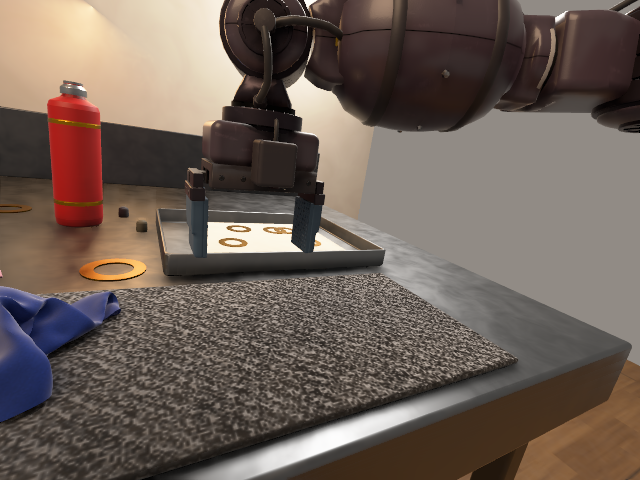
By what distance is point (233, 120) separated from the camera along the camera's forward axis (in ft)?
0.865

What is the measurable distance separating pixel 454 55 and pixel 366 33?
0.213ft

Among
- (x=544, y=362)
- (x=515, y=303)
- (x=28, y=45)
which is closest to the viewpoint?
(x=544, y=362)

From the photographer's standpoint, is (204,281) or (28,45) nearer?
(204,281)

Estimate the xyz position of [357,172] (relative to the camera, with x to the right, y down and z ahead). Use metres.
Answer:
(0.315, -0.566, 2.738)

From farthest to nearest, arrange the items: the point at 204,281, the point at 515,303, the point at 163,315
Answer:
the point at 515,303
the point at 204,281
the point at 163,315

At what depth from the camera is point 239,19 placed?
0.234 m

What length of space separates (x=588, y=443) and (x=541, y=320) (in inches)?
50.73

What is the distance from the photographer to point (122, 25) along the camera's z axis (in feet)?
5.785

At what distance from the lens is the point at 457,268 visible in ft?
2.703

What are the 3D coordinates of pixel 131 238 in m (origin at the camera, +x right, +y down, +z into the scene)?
(-0.396, -0.003, 0.686)

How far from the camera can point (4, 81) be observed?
1.622m

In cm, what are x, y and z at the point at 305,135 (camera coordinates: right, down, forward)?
(-1.3, -9.2, 28.8)

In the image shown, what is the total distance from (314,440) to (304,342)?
0.426 feet

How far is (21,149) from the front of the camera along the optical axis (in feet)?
3.533

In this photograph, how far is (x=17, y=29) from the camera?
62.54 inches

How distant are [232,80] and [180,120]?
0.420 m

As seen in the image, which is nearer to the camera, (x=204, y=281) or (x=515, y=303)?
(x=204, y=281)

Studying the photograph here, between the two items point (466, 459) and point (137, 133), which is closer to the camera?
point (466, 459)

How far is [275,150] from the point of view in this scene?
10.08 inches

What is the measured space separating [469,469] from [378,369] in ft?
0.577

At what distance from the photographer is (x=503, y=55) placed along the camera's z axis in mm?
242

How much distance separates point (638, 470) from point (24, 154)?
2.530 meters
